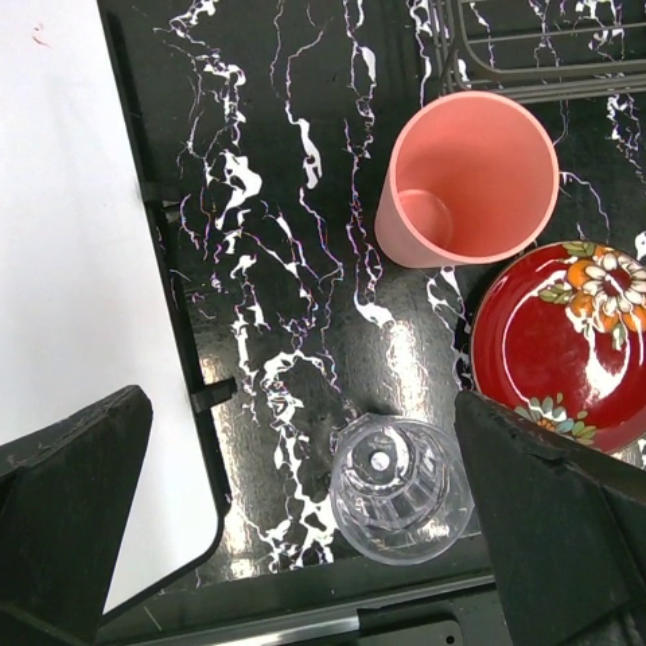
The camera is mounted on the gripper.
Query: A card covers exactly one half of the image, right or left. Which half must it be if the pink cup at (469, 194) is hidden?
A: right
B: left
Result: A
Query: If this photo were mirrored horizontally, on which side of the gripper would the pink cup at (469, 194) appear, right or left?
A: right
B: left
Result: B
Query: In a horizontally flipped print of this photo, which half, left or right, should you tell a friend to check for the part of the dish rack at (534, 50)?
A: left
B: right
Result: A
